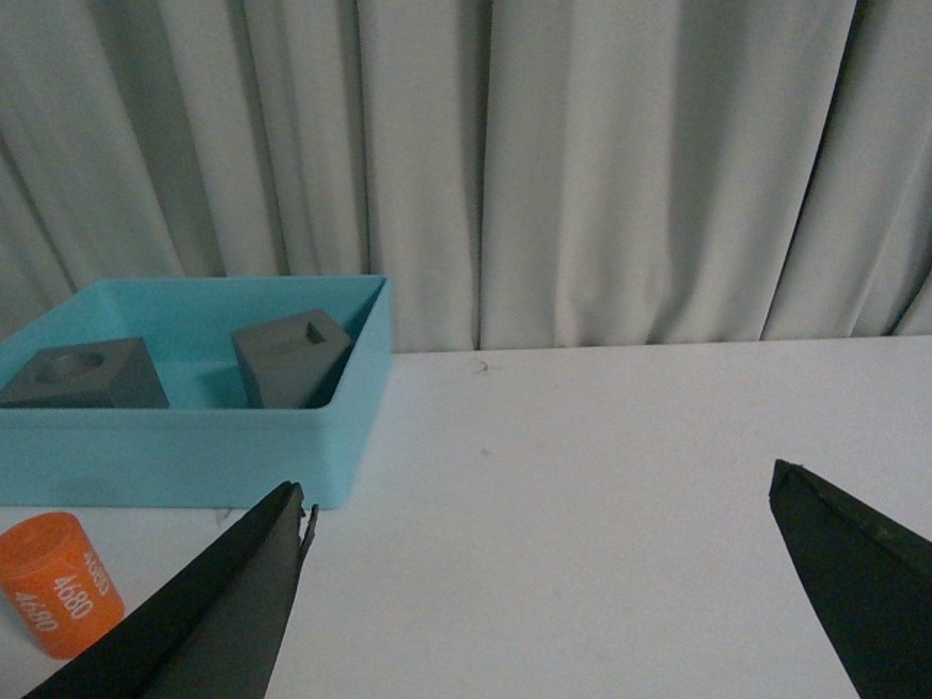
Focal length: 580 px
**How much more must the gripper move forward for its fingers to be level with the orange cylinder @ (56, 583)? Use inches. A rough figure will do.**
About 6 in, forward only.

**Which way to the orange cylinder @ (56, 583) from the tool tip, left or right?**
I'm going with left.

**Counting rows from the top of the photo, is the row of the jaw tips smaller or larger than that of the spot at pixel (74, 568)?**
The row number is smaller for the jaw tips.

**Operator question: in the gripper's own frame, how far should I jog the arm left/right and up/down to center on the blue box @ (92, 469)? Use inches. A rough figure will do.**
Aligning the claw with the blue box @ (92, 469) in gripper coordinates takes 11 in to the left and 9 in down.

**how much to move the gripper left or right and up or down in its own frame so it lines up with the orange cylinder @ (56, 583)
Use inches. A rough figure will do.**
Shift 10 in to the left and 8 in down.

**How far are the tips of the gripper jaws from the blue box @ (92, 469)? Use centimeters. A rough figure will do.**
45 cm away.

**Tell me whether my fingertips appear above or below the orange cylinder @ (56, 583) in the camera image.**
In the camera image, the fingertips are above the orange cylinder @ (56, 583).

